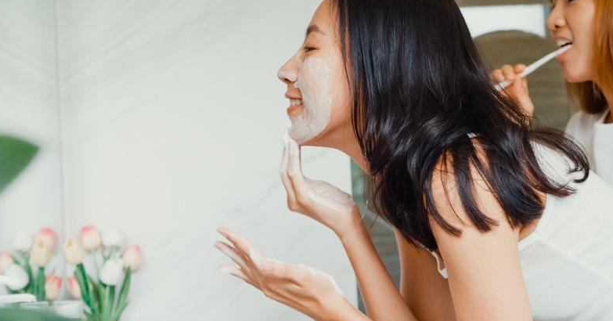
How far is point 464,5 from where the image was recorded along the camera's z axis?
69.5 inches

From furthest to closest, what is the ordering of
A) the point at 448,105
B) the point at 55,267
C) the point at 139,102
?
the point at 139,102, the point at 55,267, the point at 448,105

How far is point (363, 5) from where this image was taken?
955 mm

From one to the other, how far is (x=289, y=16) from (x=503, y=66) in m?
0.43

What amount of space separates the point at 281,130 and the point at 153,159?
243mm

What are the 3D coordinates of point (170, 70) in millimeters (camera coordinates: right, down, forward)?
(-252, -168, 1568)

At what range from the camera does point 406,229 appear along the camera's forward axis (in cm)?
89

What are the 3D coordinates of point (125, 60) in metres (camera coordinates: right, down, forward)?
(-0.33, -0.18, 1.57)

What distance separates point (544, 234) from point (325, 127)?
0.92ft

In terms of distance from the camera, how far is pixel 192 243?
1.56m

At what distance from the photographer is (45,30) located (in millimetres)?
1391

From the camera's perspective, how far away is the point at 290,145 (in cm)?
99

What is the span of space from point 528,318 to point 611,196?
22cm

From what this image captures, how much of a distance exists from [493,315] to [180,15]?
991 millimetres

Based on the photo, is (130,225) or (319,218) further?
(130,225)

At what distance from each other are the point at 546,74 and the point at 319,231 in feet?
2.05

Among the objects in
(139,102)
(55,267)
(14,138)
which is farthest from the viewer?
(139,102)

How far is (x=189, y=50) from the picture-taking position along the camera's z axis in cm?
157

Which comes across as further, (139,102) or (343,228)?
(139,102)

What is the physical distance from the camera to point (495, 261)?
777 mm

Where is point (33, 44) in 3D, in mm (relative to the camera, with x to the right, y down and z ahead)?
(-410, -174, 1280)

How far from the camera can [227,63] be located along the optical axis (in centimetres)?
157

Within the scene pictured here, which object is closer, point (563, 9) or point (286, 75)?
point (286, 75)
